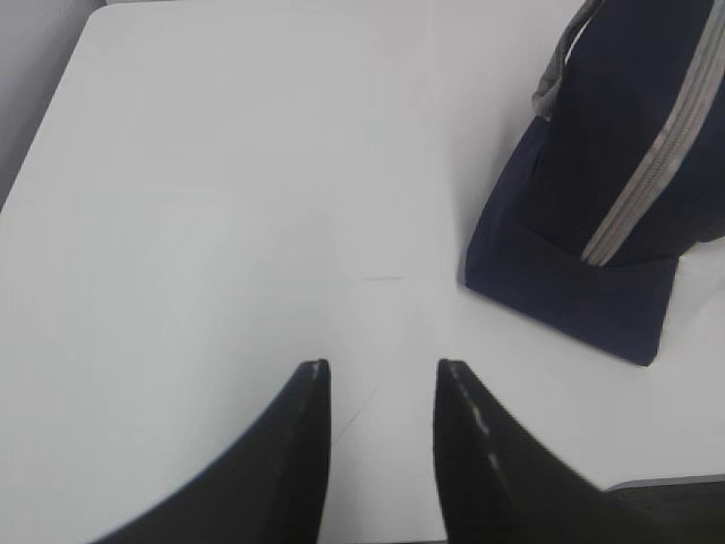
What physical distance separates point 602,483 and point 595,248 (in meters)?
0.14

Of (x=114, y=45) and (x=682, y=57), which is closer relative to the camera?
(x=682, y=57)

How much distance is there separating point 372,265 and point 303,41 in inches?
13.16

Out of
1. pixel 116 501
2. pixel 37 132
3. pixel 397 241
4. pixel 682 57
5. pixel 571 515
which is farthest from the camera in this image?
pixel 37 132

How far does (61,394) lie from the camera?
15.38 inches

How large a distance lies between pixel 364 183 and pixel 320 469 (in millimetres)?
416

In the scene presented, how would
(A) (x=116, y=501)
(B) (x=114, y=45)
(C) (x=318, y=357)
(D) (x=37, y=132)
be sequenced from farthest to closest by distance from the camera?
(B) (x=114, y=45)
(D) (x=37, y=132)
(C) (x=318, y=357)
(A) (x=116, y=501)

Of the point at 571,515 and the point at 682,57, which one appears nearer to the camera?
the point at 571,515

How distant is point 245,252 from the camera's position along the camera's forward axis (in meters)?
0.46

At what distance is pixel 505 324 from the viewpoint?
1.352 feet

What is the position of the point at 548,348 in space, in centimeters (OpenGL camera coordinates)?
(13.3, -6.8, -39.9)

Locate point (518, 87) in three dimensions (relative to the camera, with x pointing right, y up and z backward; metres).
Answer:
(0.162, 0.172, -0.582)

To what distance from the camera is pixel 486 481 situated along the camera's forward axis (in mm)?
75

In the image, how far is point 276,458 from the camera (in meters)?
0.08

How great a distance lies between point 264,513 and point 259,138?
511mm

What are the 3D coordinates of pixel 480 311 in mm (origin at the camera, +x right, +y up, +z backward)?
(89, -43, -419)

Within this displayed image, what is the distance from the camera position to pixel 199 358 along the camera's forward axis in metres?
0.40

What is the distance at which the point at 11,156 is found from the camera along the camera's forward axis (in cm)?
59.0

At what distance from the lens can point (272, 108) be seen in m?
0.58

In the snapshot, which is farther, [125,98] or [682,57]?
[125,98]

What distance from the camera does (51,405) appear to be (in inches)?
15.21

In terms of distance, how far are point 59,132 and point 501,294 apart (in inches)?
18.12

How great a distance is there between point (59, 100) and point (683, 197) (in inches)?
23.30
